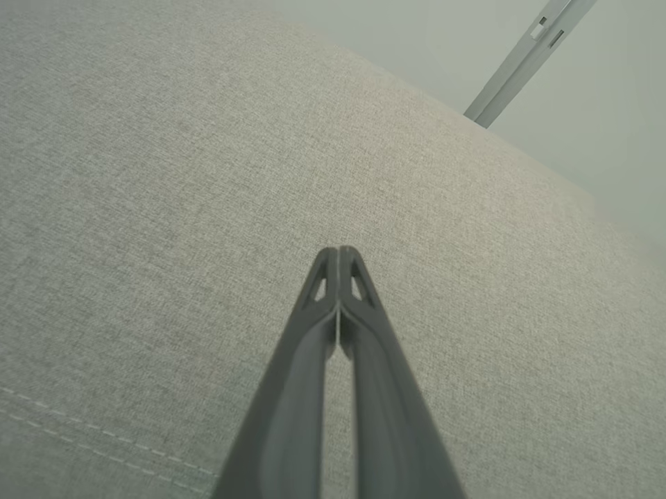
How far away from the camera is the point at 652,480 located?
7.82 inches

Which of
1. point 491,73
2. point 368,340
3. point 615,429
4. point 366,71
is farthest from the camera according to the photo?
point 491,73

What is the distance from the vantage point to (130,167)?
0.172 m

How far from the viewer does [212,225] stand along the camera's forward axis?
0.567 feet

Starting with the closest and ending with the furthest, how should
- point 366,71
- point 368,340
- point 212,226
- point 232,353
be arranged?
point 368,340 < point 232,353 < point 212,226 < point 366,71

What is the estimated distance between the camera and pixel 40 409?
0.115 m

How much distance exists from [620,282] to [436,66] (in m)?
0.578

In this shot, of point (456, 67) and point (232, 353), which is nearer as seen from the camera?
point (232, 353)

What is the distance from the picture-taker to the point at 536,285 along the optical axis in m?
0.247

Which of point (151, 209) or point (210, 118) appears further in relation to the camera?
point (210, 118)

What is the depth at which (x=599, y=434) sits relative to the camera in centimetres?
19.9

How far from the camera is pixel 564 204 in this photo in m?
0.367

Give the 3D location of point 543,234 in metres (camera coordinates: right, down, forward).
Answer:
(0.188, -0.014, 0.298)

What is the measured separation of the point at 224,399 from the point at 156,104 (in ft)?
0.589

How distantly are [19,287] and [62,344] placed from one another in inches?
1.17

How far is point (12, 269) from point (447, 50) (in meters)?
0.779

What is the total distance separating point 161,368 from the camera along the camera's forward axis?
137 millimetres

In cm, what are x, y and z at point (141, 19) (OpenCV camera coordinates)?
(-15.8, -19.0, 26.2)

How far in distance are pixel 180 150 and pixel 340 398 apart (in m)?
0.159

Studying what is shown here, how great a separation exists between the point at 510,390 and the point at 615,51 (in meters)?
0.764

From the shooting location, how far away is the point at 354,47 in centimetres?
70.6

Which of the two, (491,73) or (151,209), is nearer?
(151,209)

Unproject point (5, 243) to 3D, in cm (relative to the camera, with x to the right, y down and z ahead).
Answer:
(-13.6, -0.2, 13.3)
